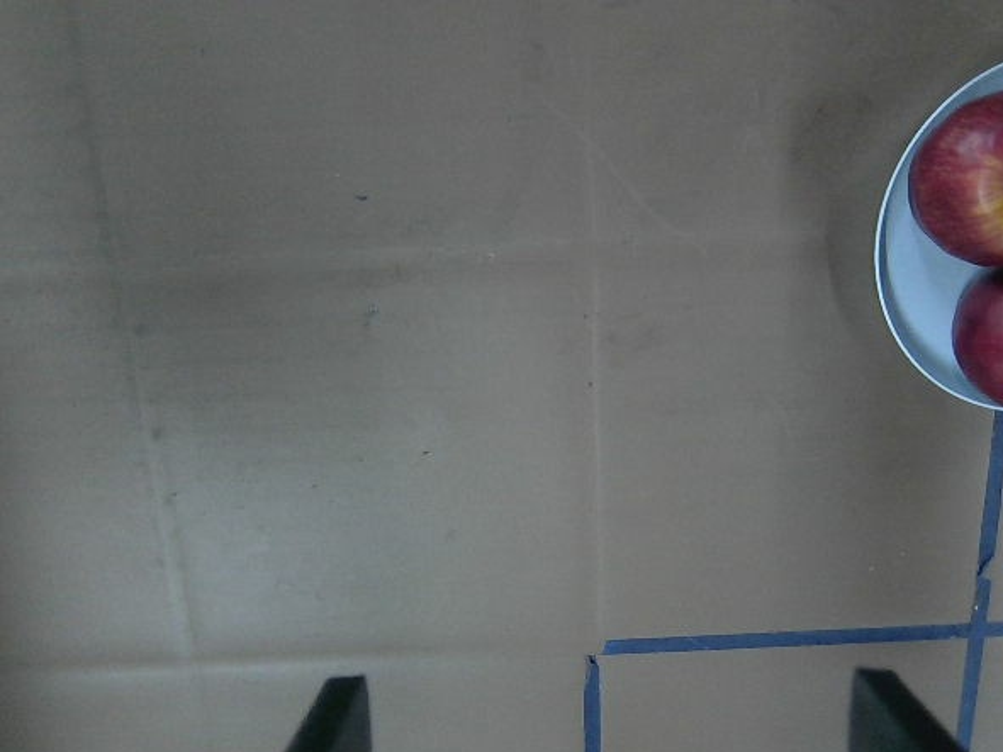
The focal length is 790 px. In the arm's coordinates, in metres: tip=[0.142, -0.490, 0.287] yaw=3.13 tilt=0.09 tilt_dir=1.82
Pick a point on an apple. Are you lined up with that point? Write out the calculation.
Apple: at (997, 177)
Where the gripper would land: (559, 418)
Error right in the image: about 0.193 m
Error up in the image: about 0.117 m
Image right, in the arm's axes = (cos(yaw), sin(yaw)) = (cos(3.13), sin(3.13)) = (-1.000, 0.012)
Image up, in the arm's axes = (-sin(yaw), cos(yaw)) = (-0.012, -1.000)
Move = error right * image right + error up * image up = 0.193 * (-1.000, 0.012) + 0.117 * (-0.012, -1.000) = (-0.194, -0.115) m
Target = tip + move = (0.142, -0.490) + (-0.194, -0.115) = (-0.052, -0.605) m
Length of the move = sqrt((-0.194)^2 + (-0.115)^2) = 0.226 m
Lined up (within 0.02 m)? 0.226 >= 0.02, so no
